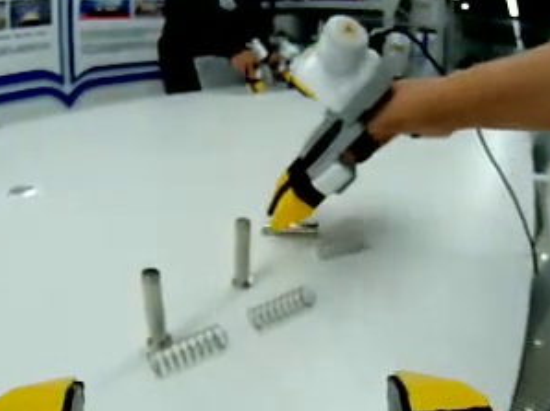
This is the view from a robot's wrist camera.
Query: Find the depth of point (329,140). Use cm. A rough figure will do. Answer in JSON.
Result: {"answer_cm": 37}
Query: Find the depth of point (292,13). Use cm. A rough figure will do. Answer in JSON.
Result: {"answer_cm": 236}
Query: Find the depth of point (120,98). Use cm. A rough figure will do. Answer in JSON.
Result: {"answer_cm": 237}
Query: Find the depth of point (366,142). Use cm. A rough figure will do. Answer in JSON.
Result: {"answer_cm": 33}
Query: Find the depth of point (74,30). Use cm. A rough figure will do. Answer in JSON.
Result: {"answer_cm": 194}
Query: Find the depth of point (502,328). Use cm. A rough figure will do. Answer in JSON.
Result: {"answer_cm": 27}
